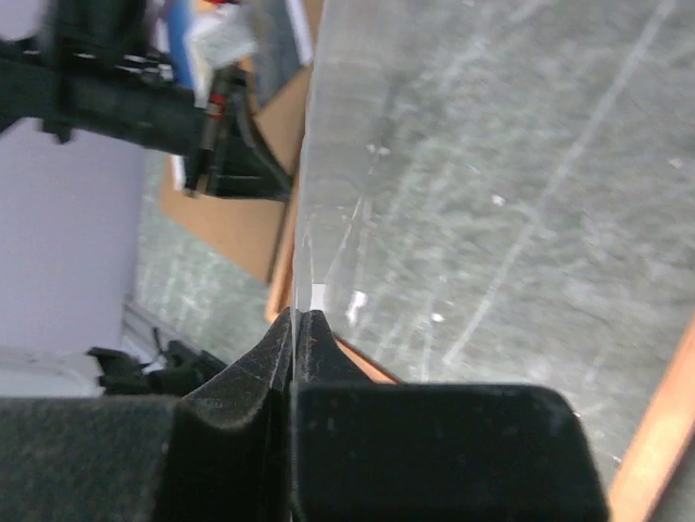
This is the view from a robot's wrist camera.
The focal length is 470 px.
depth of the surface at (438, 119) about 0.355 m
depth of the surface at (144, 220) about 0.749 m
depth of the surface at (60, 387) about 0.443 m
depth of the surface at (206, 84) about 0.342 m
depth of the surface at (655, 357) about 0.257 m
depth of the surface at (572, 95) about 0.288 m
